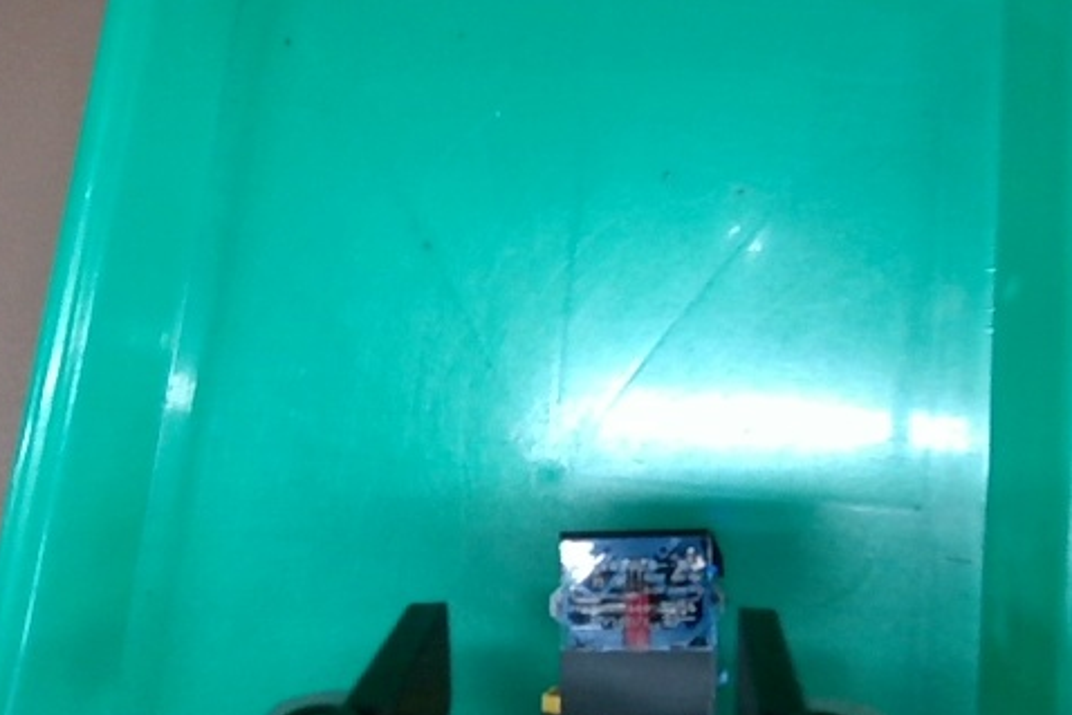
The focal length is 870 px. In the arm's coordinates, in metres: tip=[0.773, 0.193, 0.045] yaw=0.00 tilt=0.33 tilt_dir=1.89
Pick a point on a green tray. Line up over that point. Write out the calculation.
Green tray: at (604, 135)
Where the gripper would land: (603, 649)
Error right in the image ≈ -0.005 m
Error up in the image ≈ 0.125 m
Image right, in the arm's axes = (cos(yaw), sin(yaw)) = (cos(0.00), sin(0.00)) = (1.000, 0.000)
Image up, in the arm's axes = (-sin(yaw), cos(yaw)) = (0.000, 1.000)
Move = error right × image right + error up × image up = -0.005 × (1.000, 0.000) + 0.125 × (0.000, 1.000) = (-0.005, 0.125) m
New position = tip + move = (0.773, 0.193) + (-0.005, 0.125) = (0.768, 0.318) m
Length of the move = √((-0.005)² + 0.125²) = 0.125 m
Lined up before the move (within 0.02 m)? 0.125 ≥ 0.02, so no
